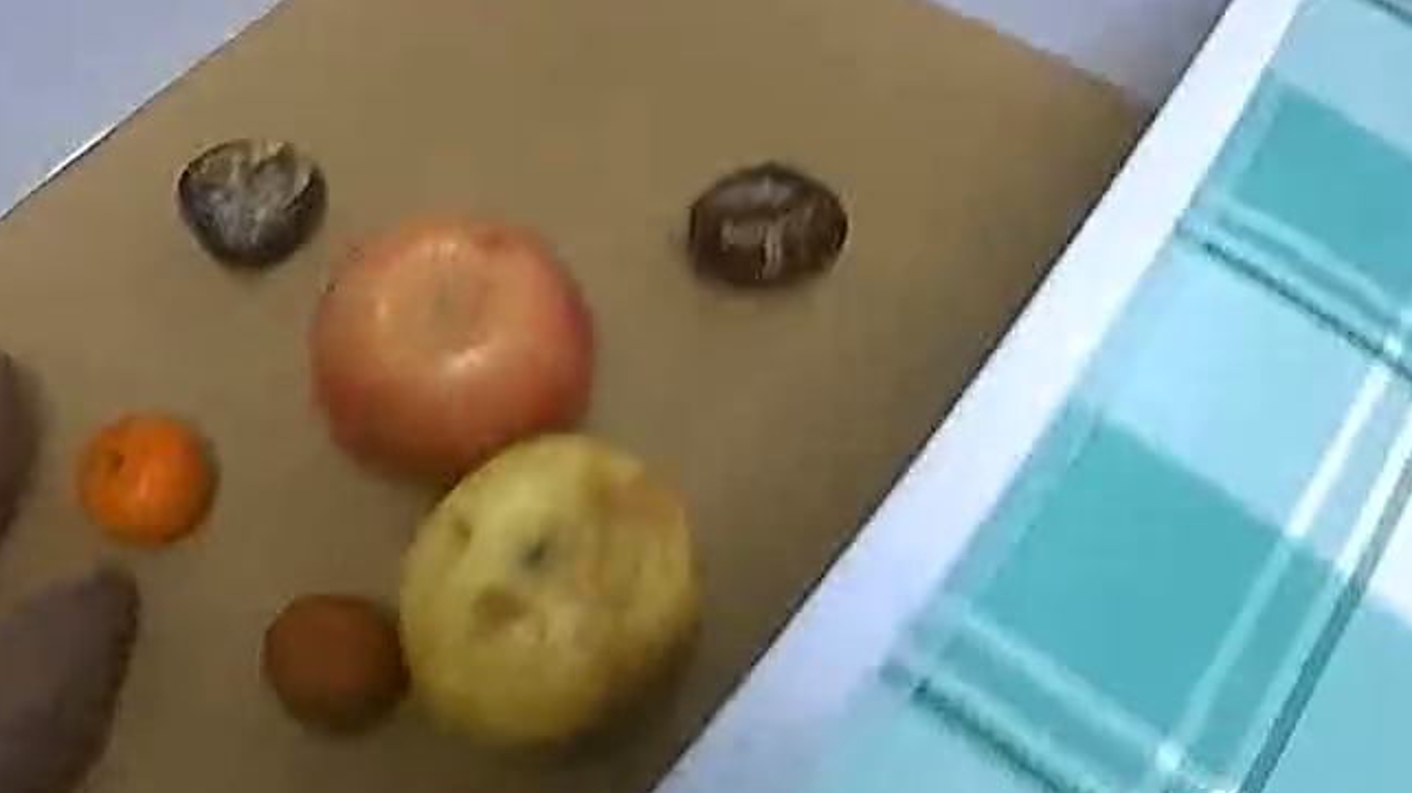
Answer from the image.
[request] Which would take more copies to span the length of a table: the mandarin seen at 148,475 or the yellow pear-like fruit seen at 543,594?
[reply] the mandarin
[request] If this photo were mirrored horizontally, would the mandarin seen at 148,475 appear to the left or right of the red apple?
[reply] right
[request] Which arrow key, left or right, moves a cursor on this image from the mandarin seen at 148,475 toward the red apple?
[reply] right
[request] If you crop this photo from the top edge downward, is the mandarin seen at 148,475 the last of the two to be cut away, compared with the red apple?
[reply] yes
